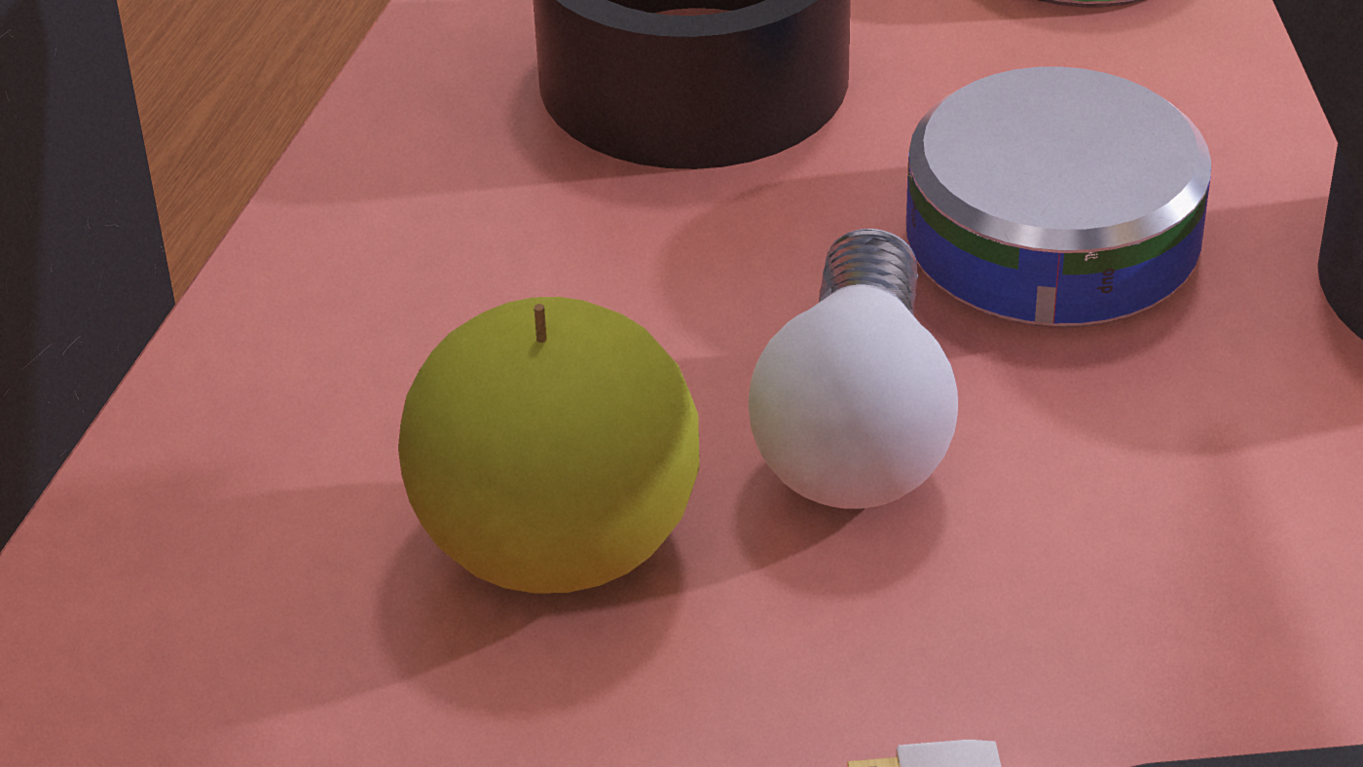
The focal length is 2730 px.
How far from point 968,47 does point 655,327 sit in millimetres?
167

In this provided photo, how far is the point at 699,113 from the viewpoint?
0.81 meters

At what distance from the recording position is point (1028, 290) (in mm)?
752

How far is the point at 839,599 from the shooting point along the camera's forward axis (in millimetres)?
688

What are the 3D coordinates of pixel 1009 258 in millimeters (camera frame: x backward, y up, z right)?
(-747, 34, 90)

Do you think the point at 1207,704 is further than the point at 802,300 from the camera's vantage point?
No

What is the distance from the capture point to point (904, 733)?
654 millimetres

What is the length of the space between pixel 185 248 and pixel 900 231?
149.3 cm

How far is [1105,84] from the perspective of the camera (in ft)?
2.60

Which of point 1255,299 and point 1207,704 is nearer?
point 1207,704

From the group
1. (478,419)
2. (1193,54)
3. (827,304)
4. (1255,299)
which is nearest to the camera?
(478,419)

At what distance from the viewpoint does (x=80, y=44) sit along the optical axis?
1.13 meters

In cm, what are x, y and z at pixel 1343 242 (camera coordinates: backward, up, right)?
(-75.2, 3.9, 18.2)

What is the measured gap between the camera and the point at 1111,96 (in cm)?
78.7

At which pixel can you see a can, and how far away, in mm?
(1056,197), 752 mm

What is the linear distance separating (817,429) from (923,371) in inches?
1.21

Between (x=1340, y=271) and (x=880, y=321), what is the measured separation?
0.15 m

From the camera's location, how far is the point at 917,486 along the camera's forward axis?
699mm
